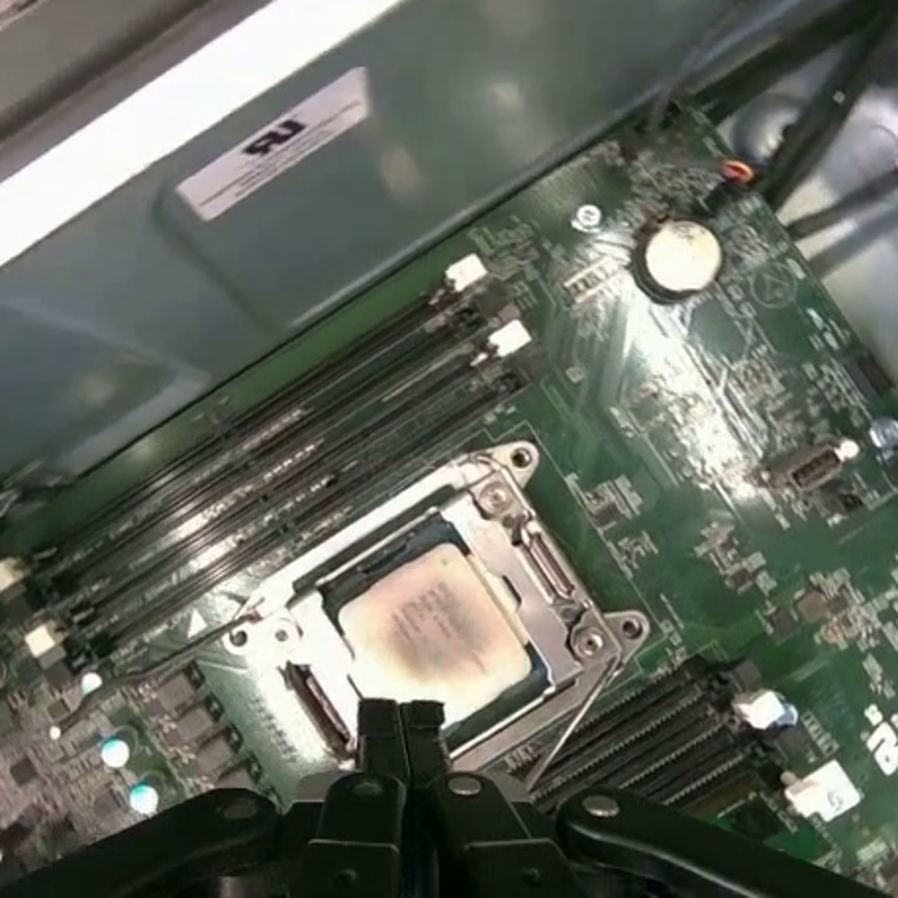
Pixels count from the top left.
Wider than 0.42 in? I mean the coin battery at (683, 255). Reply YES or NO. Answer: YES.
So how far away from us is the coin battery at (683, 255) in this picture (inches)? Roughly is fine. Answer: The coin battery at (683, 255) sits about 8 in away.
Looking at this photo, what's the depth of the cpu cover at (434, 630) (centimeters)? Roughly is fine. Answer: Approximately 21 cm.
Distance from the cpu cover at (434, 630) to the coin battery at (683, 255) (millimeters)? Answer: My estimate is 122 mm.
